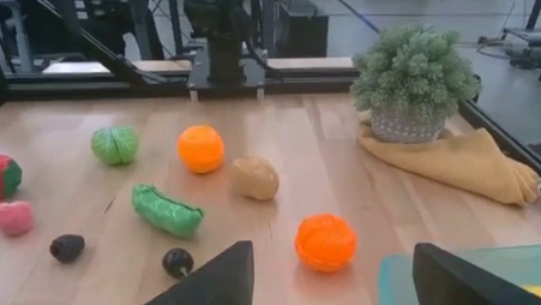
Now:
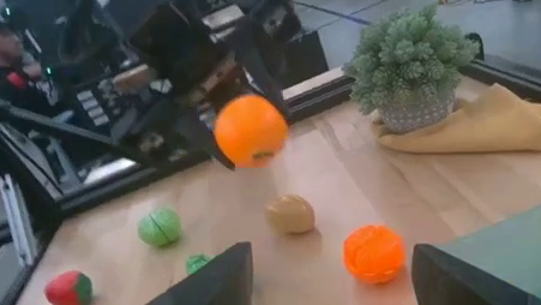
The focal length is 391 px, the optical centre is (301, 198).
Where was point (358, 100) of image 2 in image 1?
[356, 94]
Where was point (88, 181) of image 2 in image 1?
[47, 72]
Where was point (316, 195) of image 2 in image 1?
[284, 169]
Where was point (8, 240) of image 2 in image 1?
out of view
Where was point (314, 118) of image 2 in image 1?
[305, 96]
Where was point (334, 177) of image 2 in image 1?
[306, 158]
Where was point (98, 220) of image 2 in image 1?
[48, 114]
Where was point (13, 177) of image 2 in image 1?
out of view
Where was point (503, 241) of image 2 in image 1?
hidden
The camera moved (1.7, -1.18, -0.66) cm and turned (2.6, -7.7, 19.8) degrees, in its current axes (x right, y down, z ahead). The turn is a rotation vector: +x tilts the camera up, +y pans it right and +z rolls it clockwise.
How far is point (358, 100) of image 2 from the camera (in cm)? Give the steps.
Match in image 1: (356, 94)
Lens distortion: small
Corrected for the turn = (356, 94) rotated by (-2.6, 7.7, -19.8) degrees = (373, 89)
Disparity in x = 373 - 358 = 15 px
Pixels from centre = 373 - 301 = 72 px
Depth = (focal length * move right - pixels from centre * move ahead) / disparity = (391 * 1.7 - 72 * (-0.66)) / 15 = (664.7 - (-47.52)) / 15 = 712.22 / 15 = 47.5 cm
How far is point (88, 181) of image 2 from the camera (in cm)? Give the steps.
Match in image 1: (47, 72)
Lens distortion: small
Corrected for the turn = (47, 72) rotated by (-2.6, 7.7, -19.8) degrees = (95, 176)
Disparity in x = 95 - 88 = 7 px, too small to triangulate
Depth by eye: about 72.2 cm
